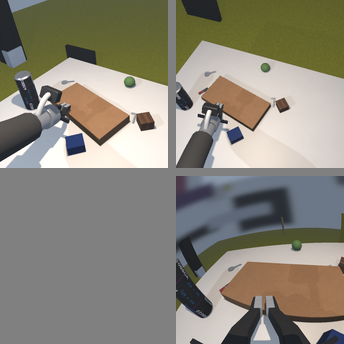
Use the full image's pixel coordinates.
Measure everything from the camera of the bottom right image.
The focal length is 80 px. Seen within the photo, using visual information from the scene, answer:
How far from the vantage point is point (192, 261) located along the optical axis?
4.638 feet

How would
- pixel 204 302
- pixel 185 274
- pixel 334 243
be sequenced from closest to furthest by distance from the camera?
pixel 185 274, pixel 204 302, pixel 334 243

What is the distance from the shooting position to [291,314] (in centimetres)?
8.5

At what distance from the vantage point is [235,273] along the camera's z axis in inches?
9.64

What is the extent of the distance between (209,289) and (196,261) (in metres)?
1.91

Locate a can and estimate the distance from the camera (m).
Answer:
(185,288), 0.087 m

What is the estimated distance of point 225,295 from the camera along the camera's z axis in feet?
0.46

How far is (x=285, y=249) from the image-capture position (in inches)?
12.46

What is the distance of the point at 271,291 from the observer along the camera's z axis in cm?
12.9

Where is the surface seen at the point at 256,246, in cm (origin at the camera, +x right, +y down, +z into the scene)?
(-10.8, -41.6, 250.9)

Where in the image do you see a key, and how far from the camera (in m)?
(233, 267), 0.271 m

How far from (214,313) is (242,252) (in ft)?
0.97

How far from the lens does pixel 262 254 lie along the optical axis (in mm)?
315

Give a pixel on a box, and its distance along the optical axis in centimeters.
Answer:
[294, 290], 11.8 centimeters

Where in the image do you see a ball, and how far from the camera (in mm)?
(296, 245), 266 mm

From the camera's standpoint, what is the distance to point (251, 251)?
0.37 meters

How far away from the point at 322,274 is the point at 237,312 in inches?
7.34

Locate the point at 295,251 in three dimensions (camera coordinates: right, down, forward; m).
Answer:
(0.138, -0.034, 0.286)

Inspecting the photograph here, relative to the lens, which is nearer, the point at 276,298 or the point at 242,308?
the point at 276,298

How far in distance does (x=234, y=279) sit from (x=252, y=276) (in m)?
0.04

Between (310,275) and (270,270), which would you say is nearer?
(310,275)
